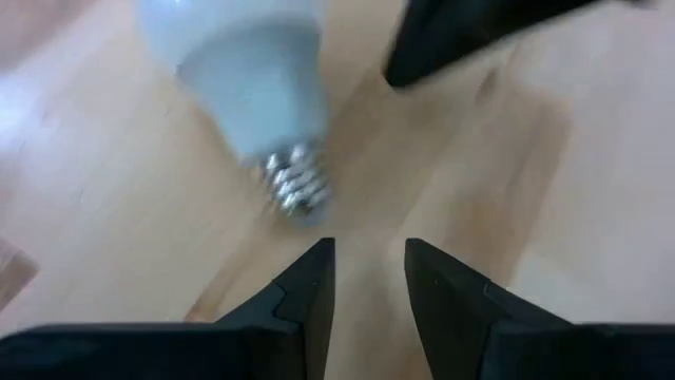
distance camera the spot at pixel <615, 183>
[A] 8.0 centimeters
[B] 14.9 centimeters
B
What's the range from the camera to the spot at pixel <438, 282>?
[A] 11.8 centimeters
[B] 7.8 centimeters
B
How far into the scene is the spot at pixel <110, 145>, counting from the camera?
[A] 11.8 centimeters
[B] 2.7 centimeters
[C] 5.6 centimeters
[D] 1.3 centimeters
A
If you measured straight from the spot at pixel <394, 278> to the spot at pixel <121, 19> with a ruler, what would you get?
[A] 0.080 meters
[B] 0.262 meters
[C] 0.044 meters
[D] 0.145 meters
D
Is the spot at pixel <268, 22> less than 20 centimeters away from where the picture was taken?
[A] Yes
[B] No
A
